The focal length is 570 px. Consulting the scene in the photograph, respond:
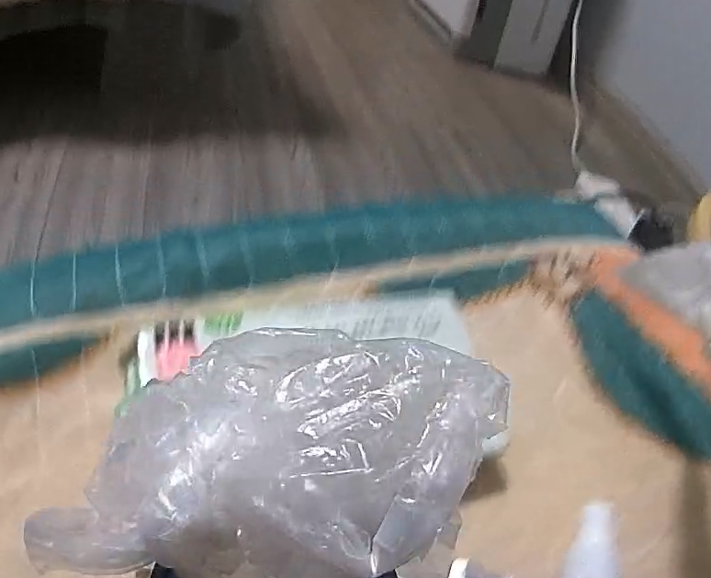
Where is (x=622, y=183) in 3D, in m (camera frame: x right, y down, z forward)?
(0.468, -0.203, 0.911)

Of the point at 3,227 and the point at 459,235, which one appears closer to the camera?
the point at 459,235

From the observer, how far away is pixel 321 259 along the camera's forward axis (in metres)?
0.249

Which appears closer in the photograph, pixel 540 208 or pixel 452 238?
pixel 452 238

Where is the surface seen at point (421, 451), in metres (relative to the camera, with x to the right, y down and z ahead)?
(0.012, 0.029, 0.098)

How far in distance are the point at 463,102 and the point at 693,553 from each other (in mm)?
894

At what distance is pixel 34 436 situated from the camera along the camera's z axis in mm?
177

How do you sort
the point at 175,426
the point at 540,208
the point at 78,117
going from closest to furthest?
the point at 175,426
the point at 540,208
the point at 78,117

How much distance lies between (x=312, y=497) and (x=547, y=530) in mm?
148

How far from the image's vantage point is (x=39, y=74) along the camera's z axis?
0.829 meters

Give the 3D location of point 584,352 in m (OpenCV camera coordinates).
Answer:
(0.109, 0.026, 0.253)

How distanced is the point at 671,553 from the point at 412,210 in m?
0.198

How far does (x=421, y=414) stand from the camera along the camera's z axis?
10.2 cm

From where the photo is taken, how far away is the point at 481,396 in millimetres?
110

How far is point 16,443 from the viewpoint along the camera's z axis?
6.83 inches

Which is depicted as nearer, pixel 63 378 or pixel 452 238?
pixel 63 378

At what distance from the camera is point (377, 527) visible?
0.296 ft

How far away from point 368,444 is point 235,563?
0.102 ft

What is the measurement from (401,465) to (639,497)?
0.560ft

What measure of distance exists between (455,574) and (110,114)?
31.16 inches

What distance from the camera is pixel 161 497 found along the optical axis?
0.084 metres

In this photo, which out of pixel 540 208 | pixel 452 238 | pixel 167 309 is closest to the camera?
pixel 167 309

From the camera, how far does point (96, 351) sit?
20.1 cm
